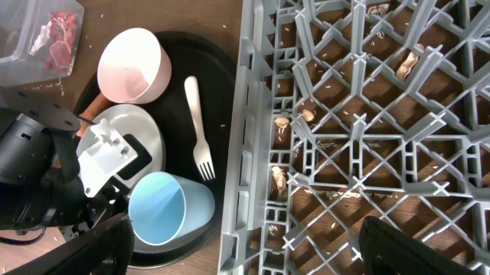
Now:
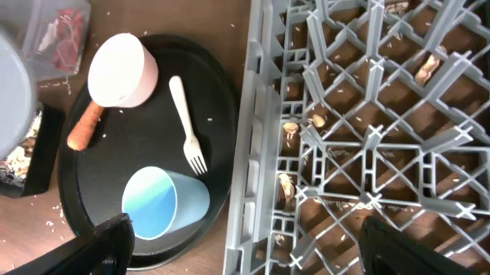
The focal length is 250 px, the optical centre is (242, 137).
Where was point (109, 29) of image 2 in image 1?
[103, 30]
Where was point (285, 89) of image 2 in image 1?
[276, 86]
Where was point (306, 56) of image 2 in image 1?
[295, 54]
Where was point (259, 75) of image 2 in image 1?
[251, 71]
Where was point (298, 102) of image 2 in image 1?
[288, 98]
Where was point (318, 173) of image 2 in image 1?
[308, 164]
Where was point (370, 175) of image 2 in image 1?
[357, 164]
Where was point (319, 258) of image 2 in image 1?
[311, 245]
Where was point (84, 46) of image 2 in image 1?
[77, 48]
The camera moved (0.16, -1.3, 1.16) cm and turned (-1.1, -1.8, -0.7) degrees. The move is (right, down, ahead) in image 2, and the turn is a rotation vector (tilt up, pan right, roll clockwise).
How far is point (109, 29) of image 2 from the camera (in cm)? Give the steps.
Same point in image 1: (103, 30)
Lens distortion: small
Without the rotation = (103, 30) rotated by (1.1, 1.8, 0.7) degrees = (113, 24)
Disparity in y = 24 - 29 = -5 px, too small to triangulate
Depth ≈ 49.7 cm
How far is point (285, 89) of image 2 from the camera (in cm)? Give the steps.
Same point in image 1: (276, 86)
Lens distortion: small
Without the rotation = (276, 86) rotated by (1.1, 1.8, 0.7) degrees = (285, 81)
Disparity in y = 81 - 89 = -8 px, too small to triangulate
Depth ≈ 31.0 cm
